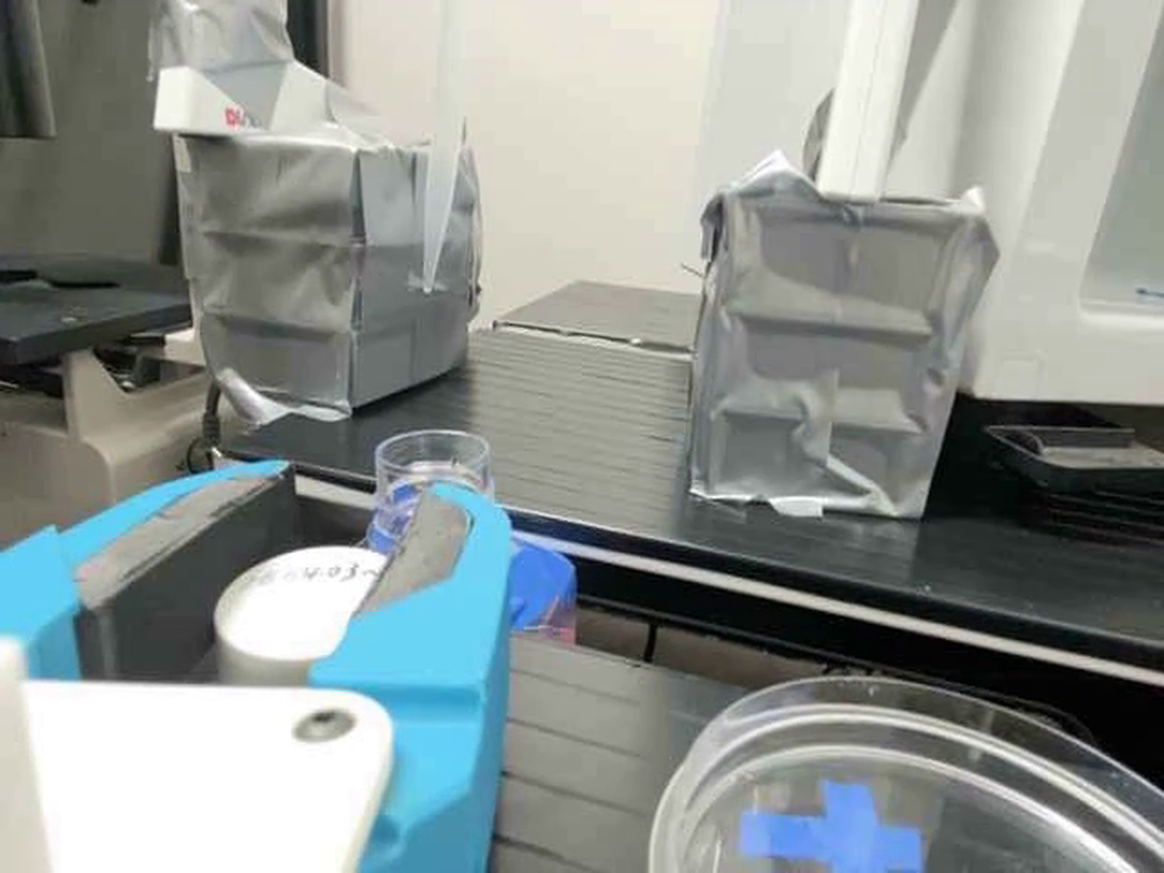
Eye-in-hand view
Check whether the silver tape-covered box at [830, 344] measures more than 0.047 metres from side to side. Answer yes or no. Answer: yes
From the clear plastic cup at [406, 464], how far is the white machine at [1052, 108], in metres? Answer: Between the clear plastic cup at [406, 464] and the white machine at [1052, 108], the distance is 0.248 metres.
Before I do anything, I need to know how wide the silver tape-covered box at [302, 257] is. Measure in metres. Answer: The breadth of the silver tape-covered box at [302, 257] is about 0.139 metres.
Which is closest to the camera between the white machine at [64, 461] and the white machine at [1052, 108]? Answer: Looking at the white machine at [64, 461] and the white machine at [1052, 108], the camera sits closer to the white machine at [1052, 108].
